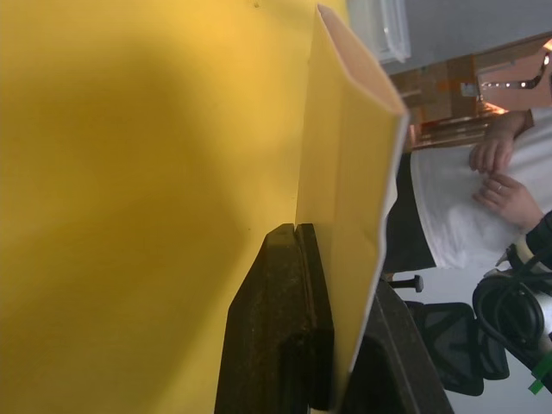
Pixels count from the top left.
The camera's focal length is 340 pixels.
less depth (the point at column 269, row 305 vs the point at column 217, row 172): The point at column 269, row 305
the point at column 7, row 258 ↔ the point at column 58, row 366 distance: 2.6 centimetres
measured depth of the point at column 352, row 46: 6.3 centimetres
